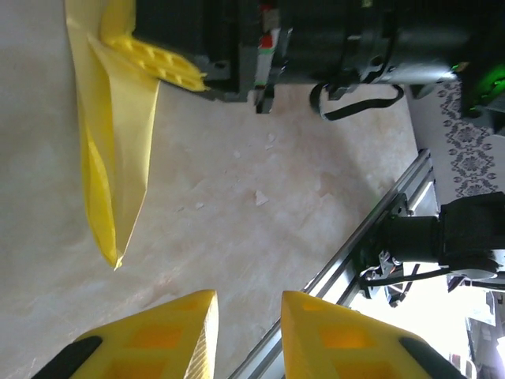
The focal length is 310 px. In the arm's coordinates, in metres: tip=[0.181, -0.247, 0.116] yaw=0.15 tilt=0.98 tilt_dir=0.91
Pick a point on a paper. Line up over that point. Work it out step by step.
Paper: pixel (110, 150)
Going straight down, the gripper lands at: (103, 275)
Gap right in the image: about -0.006 m, after correcting for the viewing angle (in raw pixels, the point is right of the landing spot)
Gap up in the image: about 0.066 m
Image right, in the arm's axes = (cos(yaw), sin(yaw)) = (cos(0.15), sin(0.15)) = (0.989, 0.149)
Image up, in the arm's axes = (-sin(yaw), cos(yaw)) = (-0.149, 0.989)
Move = gap right * image right + gap up * image up = -0.006 * (0.989, 0.149) + 0.066 * (-0.149, 0.989) = (-0.016, 0.064) m
New position = tip + move = (0.181, -0.247) + (-0.016, 0.064) = (0.165, -0.183) m
Distance to move = sqrt((-0.016)^2 + 0.064^2) = 0.066 m
Lined up before moving (within 0.02 m)? 0.066 >= 0.02, so no
